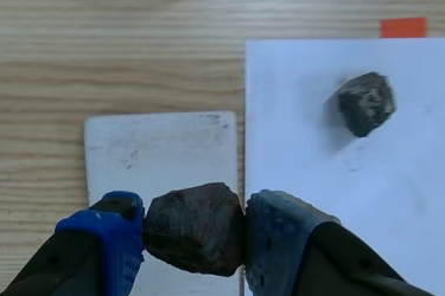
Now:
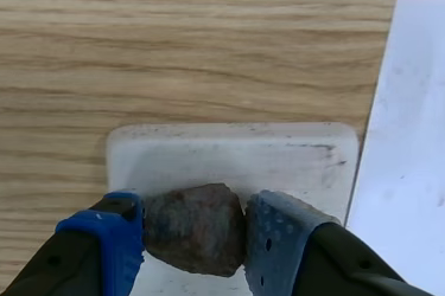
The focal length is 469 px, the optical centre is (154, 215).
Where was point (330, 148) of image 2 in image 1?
[218, 117]
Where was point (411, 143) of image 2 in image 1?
[275, 126]
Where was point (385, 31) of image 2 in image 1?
[242, 58]
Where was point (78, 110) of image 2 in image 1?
[68, 110]
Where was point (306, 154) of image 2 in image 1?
[204, 122]
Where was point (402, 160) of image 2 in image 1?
[273, 137]
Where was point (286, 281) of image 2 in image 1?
on the gripper
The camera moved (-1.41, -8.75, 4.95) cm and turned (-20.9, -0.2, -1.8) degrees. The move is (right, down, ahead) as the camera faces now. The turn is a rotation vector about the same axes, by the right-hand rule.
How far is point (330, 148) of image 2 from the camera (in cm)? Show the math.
Match in image 1: (218, 117)
Lens distortion: small
With the camera's turn undone = (218, 117) rotated by (20.9, 0.2, 1.8) degrees = (237, -84)
Disparity in y = -84 - 148 = -232 px
Pixels from centre = -84 - 215 = -299 px
Depth = (focal length × move down - pixels from centre × move ahead) / disparity = (469 × (-8.75) - (-299) × 4.95) / (-232) = (-4103.75 - (-1480.05)) / (-232) = -2623.7 / (-232) = 11.3 cm
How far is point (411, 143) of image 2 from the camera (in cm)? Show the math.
Match in image 1: (275, 126)
Lens distortion: small
With the camera's turn undone = (275, 126) rotated by (20.9, 0.2, 1.8) degrees = (301, -69)
Disparity in y = -69 - 143 = -212 px
Pixels from centre = -69 - 215 = -284 px
Depth = (focal length × move down - pixels from centre × move ahead) / disparity = (469 × (-8.75) - (-284) × 4.95) / (-212) = (-4103.75 - (-1405.8)) / (-212) = -2697.95 / (-212) = 12.7 cm
